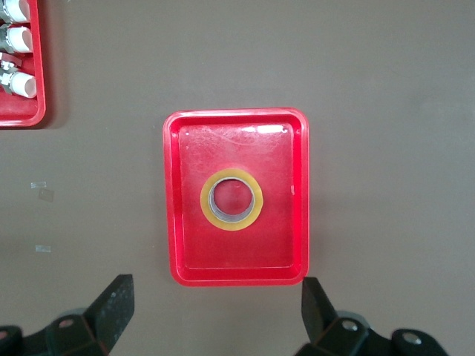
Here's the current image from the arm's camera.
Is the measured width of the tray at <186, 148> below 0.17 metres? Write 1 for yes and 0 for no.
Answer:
0
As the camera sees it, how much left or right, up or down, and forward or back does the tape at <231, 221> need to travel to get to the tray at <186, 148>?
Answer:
Left: 0.088 metres, up: 0.136 metres and forward: 0.031 metres
